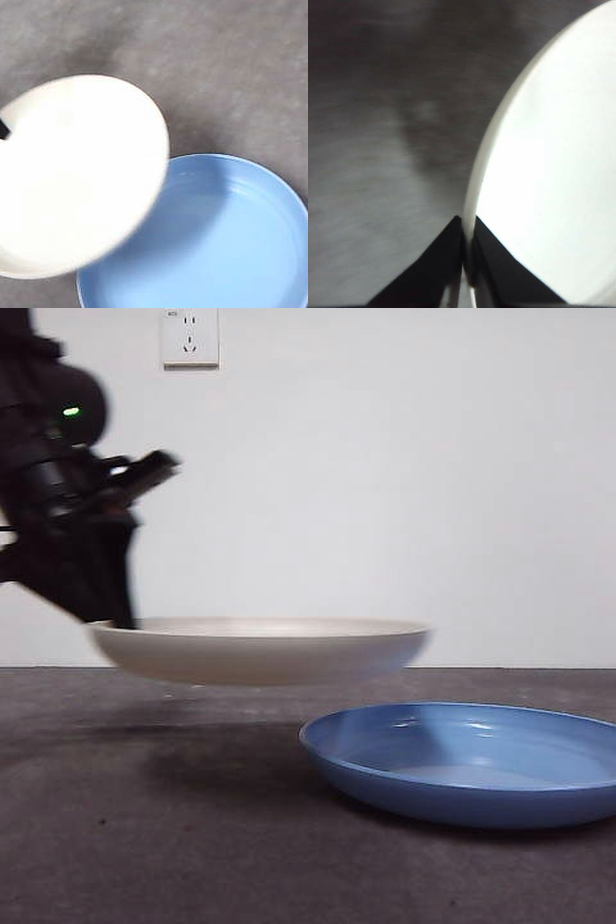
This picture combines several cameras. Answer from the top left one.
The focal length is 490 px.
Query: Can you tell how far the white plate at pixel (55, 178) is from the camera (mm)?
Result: 438 mm
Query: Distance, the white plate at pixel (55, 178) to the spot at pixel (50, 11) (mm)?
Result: 356 mm
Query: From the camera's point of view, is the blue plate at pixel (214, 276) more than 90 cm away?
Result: no
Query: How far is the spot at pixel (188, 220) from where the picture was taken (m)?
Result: 0.440 m
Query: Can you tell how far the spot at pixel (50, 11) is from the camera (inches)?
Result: 27.9 in
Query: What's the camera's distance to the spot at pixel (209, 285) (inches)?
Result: 15.7 in
